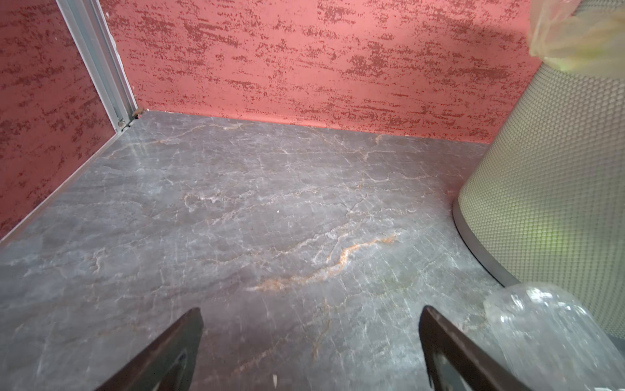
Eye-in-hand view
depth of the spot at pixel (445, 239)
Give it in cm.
26.9 cm
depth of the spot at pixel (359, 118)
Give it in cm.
45.9 cm
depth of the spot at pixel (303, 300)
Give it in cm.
19.4 cm
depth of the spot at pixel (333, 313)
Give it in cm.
19.0 cm
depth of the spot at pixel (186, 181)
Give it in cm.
27.8 cm
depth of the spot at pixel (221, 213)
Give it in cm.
25.0 cm
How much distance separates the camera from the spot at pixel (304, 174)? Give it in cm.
32.1 cm
